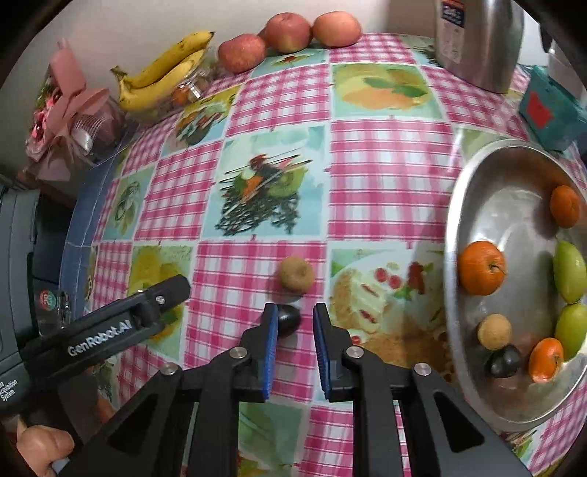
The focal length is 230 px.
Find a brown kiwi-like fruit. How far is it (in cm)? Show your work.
Position in the image: (296, 274)
Opposite edges: (279, 265), (313, 283)
Size in pixels = √((313 − 279)² + (283 − 265)²) = 38 px
Real size ≈ 2.6 cm
Distance from the camera = focal length × real size ÷ size in pixels = 230 × 2.6 ÷ 38 = 15.7 cm
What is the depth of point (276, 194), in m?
0.190
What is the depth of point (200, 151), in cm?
24.1
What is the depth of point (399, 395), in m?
0.063
